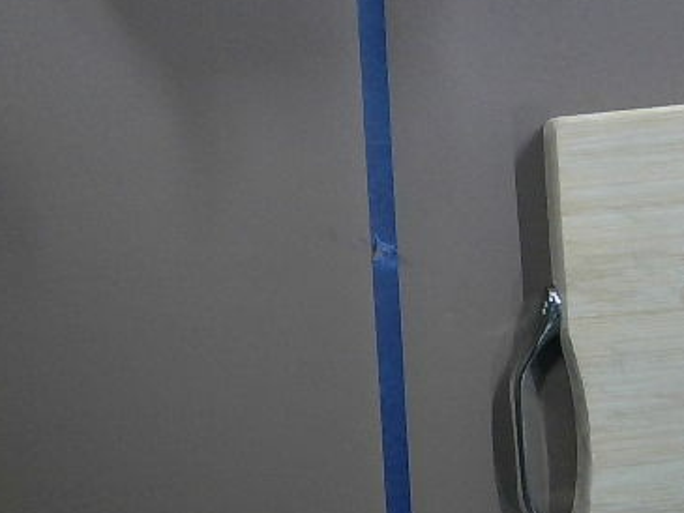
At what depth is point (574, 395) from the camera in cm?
32.4

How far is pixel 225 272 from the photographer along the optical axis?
328 mm

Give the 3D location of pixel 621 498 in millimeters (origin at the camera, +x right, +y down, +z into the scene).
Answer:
(104, 91, 319)

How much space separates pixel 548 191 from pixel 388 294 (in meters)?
0.070

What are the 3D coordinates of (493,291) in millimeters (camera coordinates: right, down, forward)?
(57, 13, 327)

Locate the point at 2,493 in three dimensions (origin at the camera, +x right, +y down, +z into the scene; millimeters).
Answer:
(-130, 91, 335)

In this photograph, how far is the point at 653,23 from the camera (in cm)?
31.9

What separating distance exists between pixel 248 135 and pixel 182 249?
0.161ft

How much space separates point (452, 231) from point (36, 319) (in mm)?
159

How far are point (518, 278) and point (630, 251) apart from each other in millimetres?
42

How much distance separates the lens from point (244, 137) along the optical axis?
32.5 cm

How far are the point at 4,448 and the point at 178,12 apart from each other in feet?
0.579

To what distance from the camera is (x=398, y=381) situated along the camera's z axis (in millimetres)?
331

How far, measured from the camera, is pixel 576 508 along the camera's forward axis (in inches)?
12.93

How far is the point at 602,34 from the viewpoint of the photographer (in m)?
0.319

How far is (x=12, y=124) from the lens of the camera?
0.325 m

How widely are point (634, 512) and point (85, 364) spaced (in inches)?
8.42

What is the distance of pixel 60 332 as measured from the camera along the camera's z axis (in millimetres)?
330
